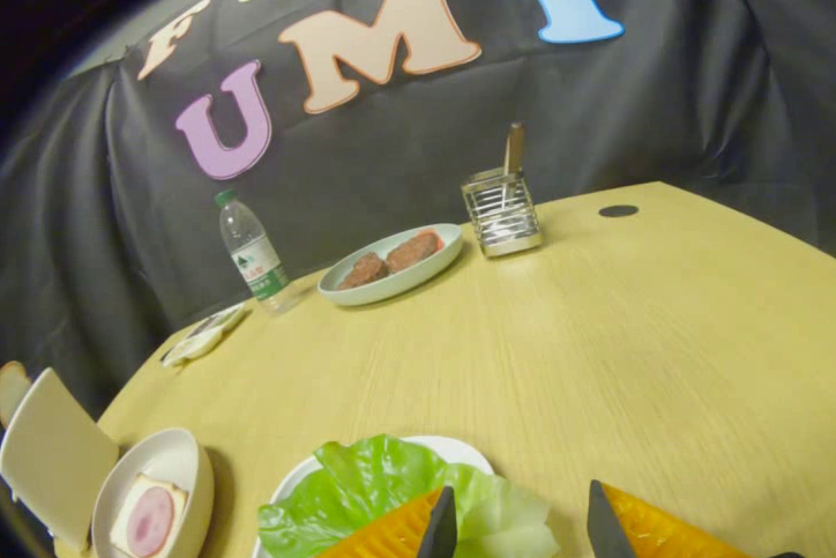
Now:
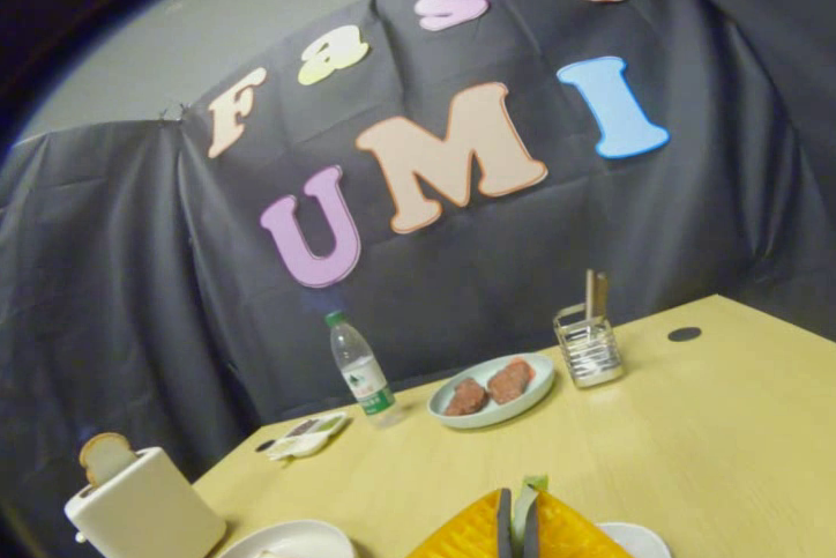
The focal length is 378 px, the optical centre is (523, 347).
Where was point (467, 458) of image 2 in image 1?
[352, 339]
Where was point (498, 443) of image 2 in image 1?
[389, 320]
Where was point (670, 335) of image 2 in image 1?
[601, 211]
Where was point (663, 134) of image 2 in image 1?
[616, 28]
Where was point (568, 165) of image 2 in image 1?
[505, 47]
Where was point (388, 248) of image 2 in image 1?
[301, 131]
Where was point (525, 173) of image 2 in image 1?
[456, 53]
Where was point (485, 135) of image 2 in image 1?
[418, 20]
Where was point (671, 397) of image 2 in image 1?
[594, 270]
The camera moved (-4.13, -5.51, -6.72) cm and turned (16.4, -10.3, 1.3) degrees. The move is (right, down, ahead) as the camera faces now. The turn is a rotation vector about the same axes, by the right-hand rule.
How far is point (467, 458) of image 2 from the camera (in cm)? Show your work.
In image 1: (352, 339)
Lens distortion: too large to triangulate
Estimated depth ≈ 45.1 cm
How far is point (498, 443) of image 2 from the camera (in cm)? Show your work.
In image 1: (389, 320)
Lens distortion: too large to triangulate
Estimated depth ≈ 46.6 cm
